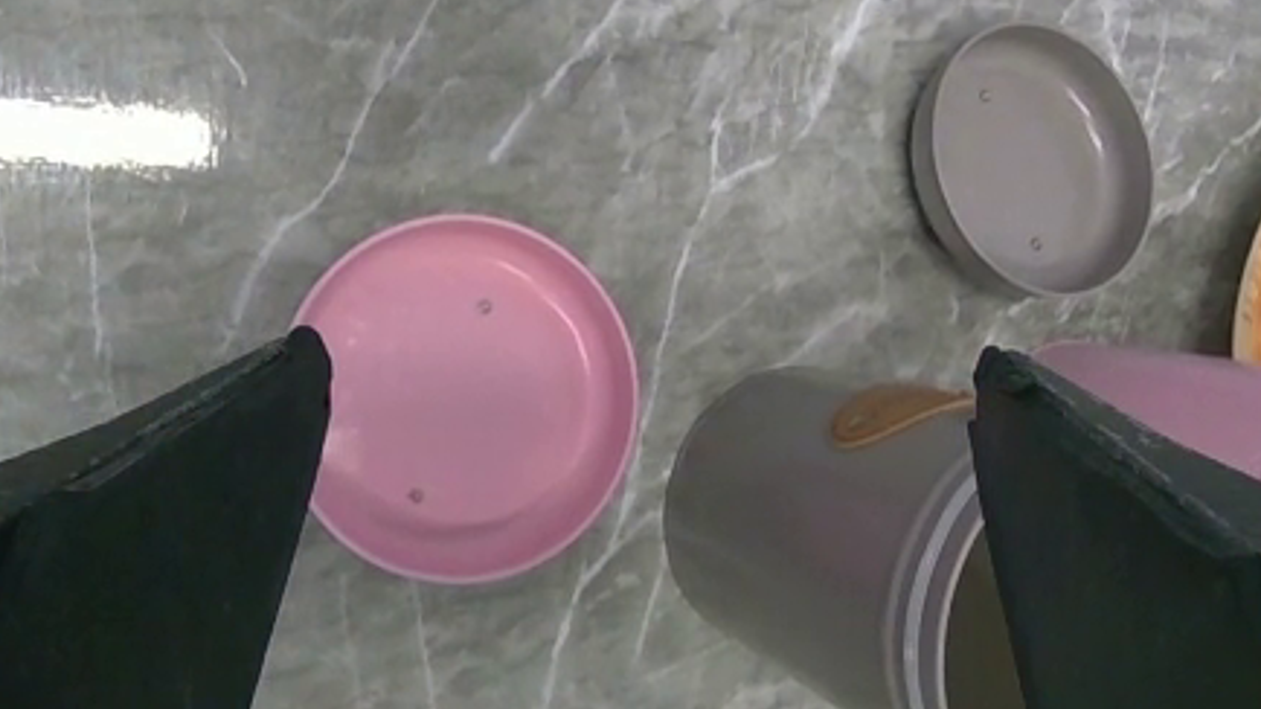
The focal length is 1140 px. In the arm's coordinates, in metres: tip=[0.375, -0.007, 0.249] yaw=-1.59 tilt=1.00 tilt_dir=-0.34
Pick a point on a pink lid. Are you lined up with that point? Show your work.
Pink lid: pixel (469, 390)
Where the gripper would land if lowered straight down: (352, 316)
Gap right in the image: about 0.037 m
Gap up in the image: about -0.024 m
Image right, in the arm's axes = (cos(yaw), sin(yaw)) = (cos(-1.59), sin(-1.59)) = (-0.019, -1.000)
Image up, in the arm's axes = (-sin(yaw), cos(yaw)) = (1.000, -0.019)
Move = gap right * image right + gap up * image up = 0.037 * (-0.019, -1.000) + (-0.024) * (1.000, -0.019) = (-0.025, -0.037) m
New position = tip + move = (0.375, -0.007) + (-0.025, -0.037) = (0.350, -0.044) m
Distance to move = sqrt((-0.025)^2 + (-0.037)^2) = 0.045 m
Lined up (within 0.02 m)? 0.045 >= 0.02, so no
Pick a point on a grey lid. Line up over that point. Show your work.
Grey lid: pixel (1032, 152)
Where the gripper would land if lowered straight down: (352, 316)
Gap right in the image: about 0.272 m
Gap up in the image: about 0.067 m
Image right, in the arm's axes = (cos(yaw), sin(yaw)) = (cos(-1.59), sin(-1.59)) = (-0.019, -1.000)
Image up, in the arm's axes = (-sin(yaw), cos(yaw)) = (1.000, -0.019)
Move = gap right * image right + gap up * image up = 0.272 * (-0.019, -1.000) + 0.067 * (1.000, -0.019) = (0.062, -0.273) m
New position = tip + move = (0.375, -0.007) + (0.062, -0.273) = (0.437, -0.280) m
Distance to move = sqrt(0.062^2 + (-0.273)^2) = 0.280 m
Lined up already (within 0.02 m)? 0.280 >= 0.02, so no
